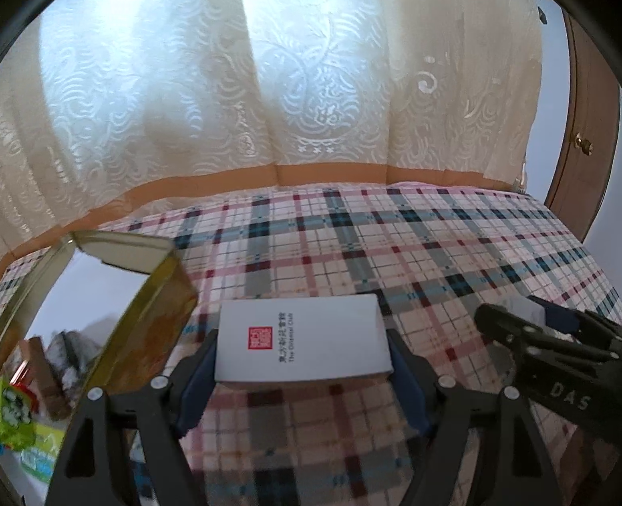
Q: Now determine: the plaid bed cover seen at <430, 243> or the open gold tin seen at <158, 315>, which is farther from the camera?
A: the plaid bed cover
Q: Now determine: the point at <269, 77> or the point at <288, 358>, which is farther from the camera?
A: the point at <269, 77>
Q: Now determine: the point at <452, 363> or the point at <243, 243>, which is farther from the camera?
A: the point at <243, 243>
